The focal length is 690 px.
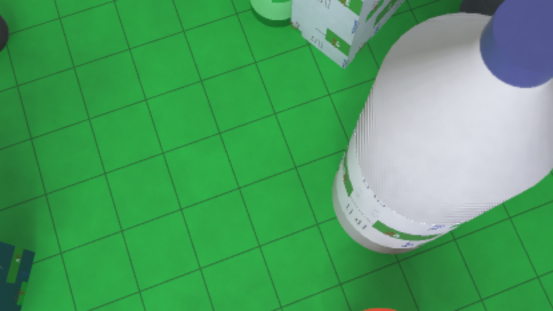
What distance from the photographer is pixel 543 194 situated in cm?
53.1

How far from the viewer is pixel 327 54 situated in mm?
553

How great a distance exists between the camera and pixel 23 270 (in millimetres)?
500

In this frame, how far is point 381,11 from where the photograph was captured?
513 millimetres

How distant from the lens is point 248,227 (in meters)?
0.524

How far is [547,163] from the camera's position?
290 mm

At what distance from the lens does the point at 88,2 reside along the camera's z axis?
56.7cm
